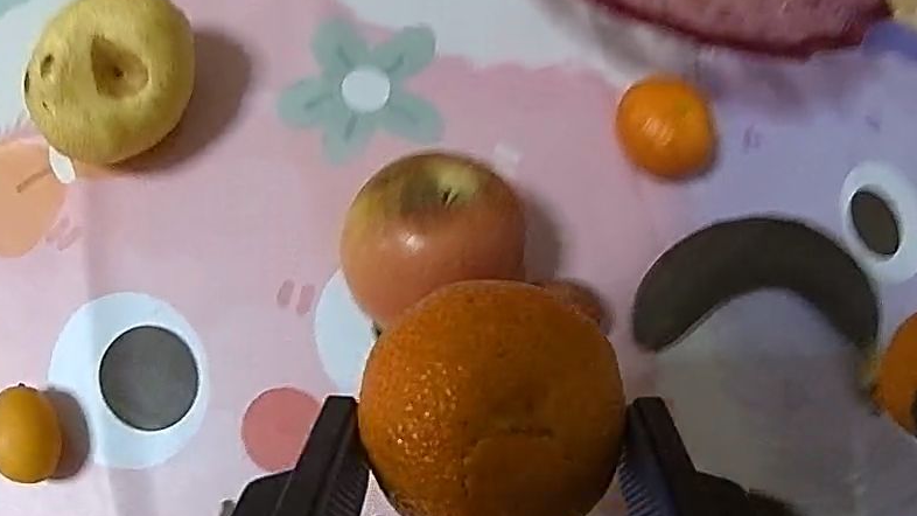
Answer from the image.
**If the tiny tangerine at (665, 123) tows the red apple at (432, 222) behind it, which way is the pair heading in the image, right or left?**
Right.

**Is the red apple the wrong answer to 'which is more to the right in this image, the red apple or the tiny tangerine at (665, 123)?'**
Yes.

